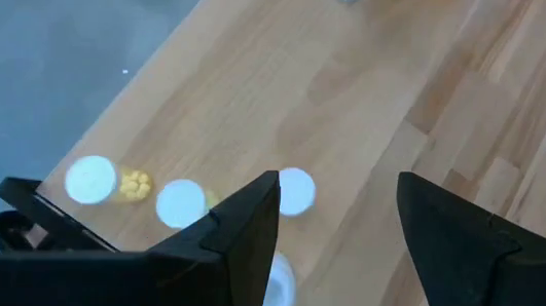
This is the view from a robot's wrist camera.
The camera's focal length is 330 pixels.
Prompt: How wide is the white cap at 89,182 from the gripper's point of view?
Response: around 27 mm

